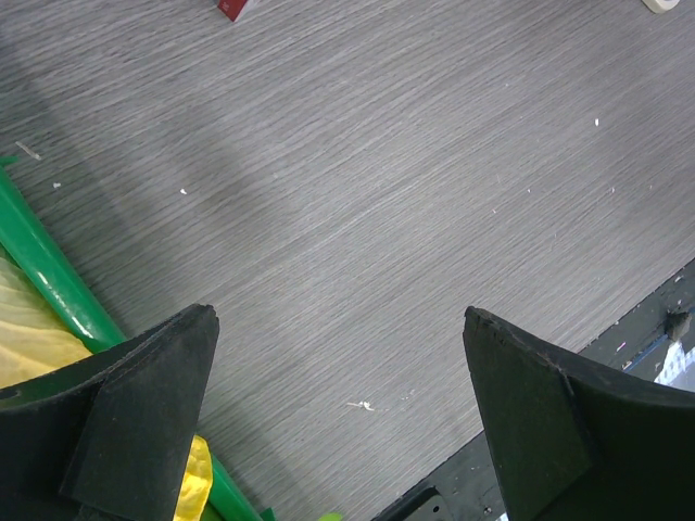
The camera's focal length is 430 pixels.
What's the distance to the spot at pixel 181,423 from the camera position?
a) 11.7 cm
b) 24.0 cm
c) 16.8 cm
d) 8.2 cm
a
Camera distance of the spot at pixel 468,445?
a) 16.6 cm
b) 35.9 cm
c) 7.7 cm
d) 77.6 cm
b
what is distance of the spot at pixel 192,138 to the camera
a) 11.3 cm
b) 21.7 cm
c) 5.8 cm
b
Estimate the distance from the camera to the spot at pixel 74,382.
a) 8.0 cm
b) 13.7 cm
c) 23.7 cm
a
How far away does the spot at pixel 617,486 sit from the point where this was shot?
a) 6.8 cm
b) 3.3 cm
a
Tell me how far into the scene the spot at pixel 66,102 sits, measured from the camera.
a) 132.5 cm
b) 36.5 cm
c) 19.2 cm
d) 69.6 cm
c
